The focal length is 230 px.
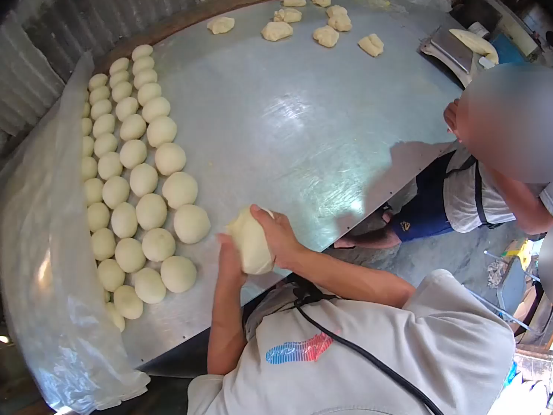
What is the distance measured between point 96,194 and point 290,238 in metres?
0.540

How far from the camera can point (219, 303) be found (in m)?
0.367

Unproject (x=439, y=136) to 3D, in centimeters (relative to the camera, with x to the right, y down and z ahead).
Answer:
(55.1, -25.0, 61.2)

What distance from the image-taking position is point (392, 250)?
130.4 cm

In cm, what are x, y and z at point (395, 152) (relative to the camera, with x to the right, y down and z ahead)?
(34.8, -16.6, 59.8)

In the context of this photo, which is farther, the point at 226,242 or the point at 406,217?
the point at 406,217

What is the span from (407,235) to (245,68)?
32.34 inches

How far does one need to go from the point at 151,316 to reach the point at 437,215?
2.925ft

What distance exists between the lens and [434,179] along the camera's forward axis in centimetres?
63.4

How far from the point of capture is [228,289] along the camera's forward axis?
367mm

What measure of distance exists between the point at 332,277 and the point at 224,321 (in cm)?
20.3

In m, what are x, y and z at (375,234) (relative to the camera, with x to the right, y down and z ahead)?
(0.464, 0.125, 0.998)

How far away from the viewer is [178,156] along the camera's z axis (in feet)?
1.741

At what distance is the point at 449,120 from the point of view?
1.331ft

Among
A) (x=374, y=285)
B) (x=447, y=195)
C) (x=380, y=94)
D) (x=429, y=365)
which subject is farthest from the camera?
(x=380, y=94)

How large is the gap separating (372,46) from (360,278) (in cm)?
82.3

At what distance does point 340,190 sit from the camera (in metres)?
0.556

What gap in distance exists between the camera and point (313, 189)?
1.817ft

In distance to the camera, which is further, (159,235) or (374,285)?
(159,235)

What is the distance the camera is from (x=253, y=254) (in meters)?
0.372

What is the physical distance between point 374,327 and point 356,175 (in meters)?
0.433

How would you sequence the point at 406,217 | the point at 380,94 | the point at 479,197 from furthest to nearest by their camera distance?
the point at 406,217, the point at 380,94, the point at 479,197

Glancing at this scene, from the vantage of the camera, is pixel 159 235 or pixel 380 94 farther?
pixel 380 94
